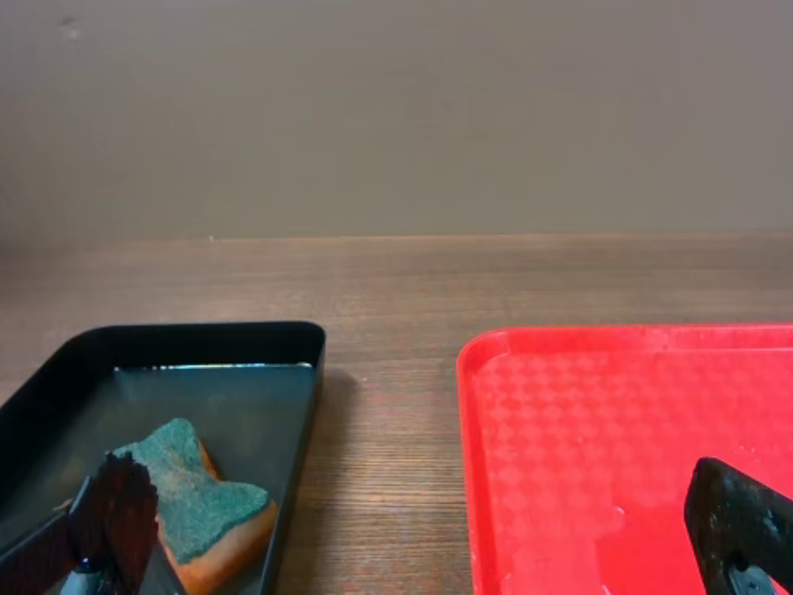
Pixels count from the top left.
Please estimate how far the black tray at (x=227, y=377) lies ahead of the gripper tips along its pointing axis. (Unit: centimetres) 25.3 centimetres.
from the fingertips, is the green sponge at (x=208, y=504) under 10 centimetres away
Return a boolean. False
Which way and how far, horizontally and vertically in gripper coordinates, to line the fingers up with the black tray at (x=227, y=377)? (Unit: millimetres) It's 140 millimetres left and 150 millimetres down.
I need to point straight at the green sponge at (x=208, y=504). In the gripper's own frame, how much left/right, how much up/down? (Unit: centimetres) You'd move 10.1 centimetres left and 12.9 centimetres down.
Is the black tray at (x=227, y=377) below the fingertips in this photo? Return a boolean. False.
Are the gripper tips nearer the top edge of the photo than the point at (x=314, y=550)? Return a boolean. True.
